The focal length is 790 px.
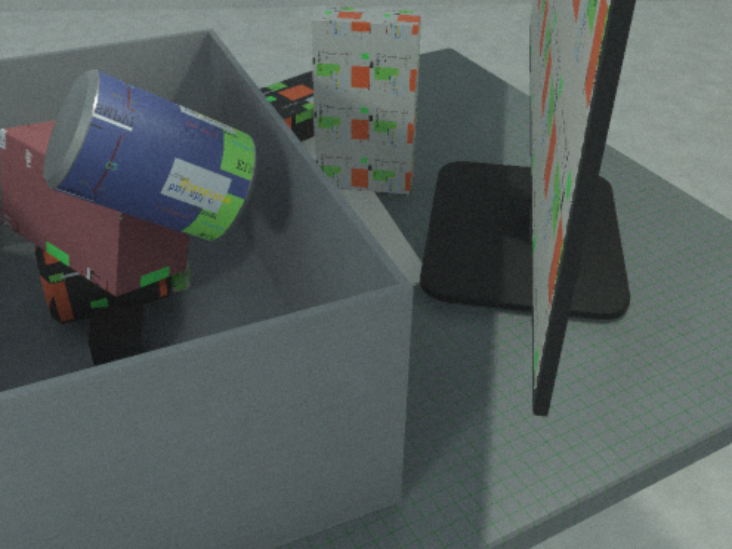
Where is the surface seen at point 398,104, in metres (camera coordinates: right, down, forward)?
(0.030, -0.155, 0.717)

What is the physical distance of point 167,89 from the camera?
0.673m

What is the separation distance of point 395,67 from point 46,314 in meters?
0.359

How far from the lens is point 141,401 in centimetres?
36.1

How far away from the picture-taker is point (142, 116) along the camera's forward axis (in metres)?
0.445

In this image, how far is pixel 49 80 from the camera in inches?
24.74

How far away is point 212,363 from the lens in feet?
1.198

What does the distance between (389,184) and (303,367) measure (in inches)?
15.96

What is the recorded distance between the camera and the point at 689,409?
0.562 metres

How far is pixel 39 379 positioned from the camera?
569 mm

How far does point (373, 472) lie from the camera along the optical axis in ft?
1.530

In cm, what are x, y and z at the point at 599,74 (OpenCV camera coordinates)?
(9.4, -8.0, 31.7)

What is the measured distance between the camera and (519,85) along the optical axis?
7.869ft

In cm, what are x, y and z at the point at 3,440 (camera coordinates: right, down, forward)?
(-15.6, 7.1, 34.1)
